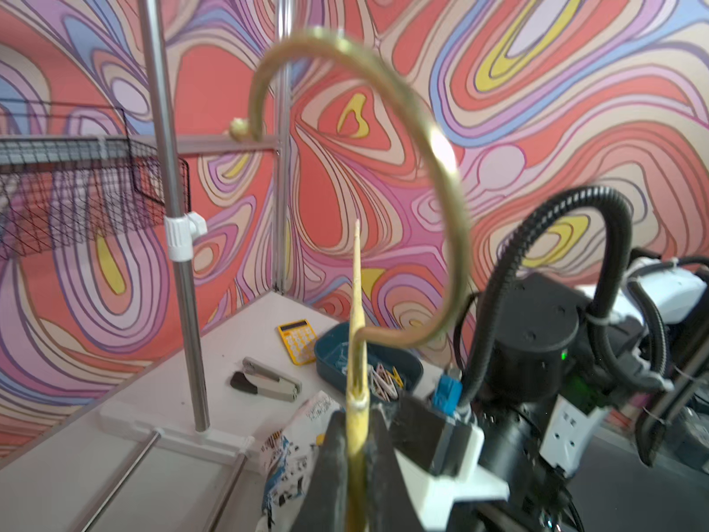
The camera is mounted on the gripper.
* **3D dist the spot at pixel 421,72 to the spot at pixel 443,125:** 11 centimetres
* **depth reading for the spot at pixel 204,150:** 66 centimetres
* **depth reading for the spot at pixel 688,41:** 46 centimetres
